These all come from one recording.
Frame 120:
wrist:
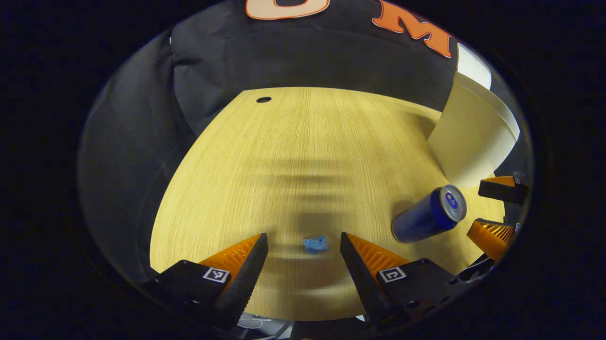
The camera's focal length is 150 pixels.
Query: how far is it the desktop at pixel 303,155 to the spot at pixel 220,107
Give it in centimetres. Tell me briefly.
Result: That's roughly 42.6cm.
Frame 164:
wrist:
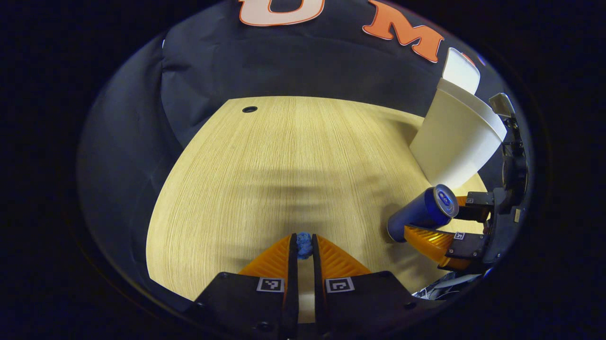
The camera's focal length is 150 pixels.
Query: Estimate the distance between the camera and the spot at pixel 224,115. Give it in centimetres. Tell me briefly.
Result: Its depth is about 40.3cm.
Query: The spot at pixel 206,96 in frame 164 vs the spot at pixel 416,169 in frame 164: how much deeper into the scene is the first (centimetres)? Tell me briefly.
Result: My estimate is 12.7cm.
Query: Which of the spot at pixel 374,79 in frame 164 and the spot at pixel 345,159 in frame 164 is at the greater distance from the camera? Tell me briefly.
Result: I think the spot at pixel 374,79 in frame 164.
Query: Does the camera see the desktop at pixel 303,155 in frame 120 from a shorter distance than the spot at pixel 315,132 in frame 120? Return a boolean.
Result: True
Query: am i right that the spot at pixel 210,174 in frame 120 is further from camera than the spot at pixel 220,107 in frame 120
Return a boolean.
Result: False
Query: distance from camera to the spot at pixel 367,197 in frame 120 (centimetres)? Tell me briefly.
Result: Around 19.8cm.
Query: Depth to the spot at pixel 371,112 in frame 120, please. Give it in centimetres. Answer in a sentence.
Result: The camera is 34.5cm from the spot at pixel 371,112 in frame 120.
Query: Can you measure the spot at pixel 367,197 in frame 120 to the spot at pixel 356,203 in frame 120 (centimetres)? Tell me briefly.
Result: 2.0cm or so.
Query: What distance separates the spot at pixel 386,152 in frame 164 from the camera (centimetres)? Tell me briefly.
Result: Depth: 32.2cm.
